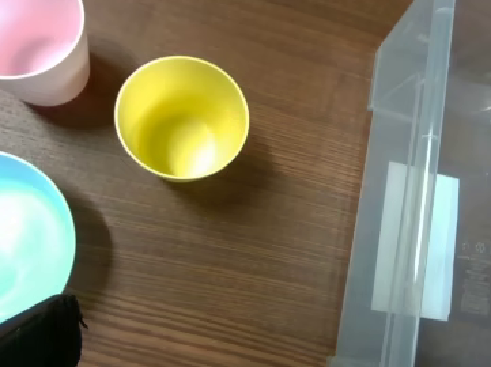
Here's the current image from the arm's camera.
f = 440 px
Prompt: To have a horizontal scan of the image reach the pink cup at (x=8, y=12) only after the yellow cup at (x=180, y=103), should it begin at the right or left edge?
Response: Right

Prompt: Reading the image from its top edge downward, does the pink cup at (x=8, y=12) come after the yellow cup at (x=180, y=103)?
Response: No

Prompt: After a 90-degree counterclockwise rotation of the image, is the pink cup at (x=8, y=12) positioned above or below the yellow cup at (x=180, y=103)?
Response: Below

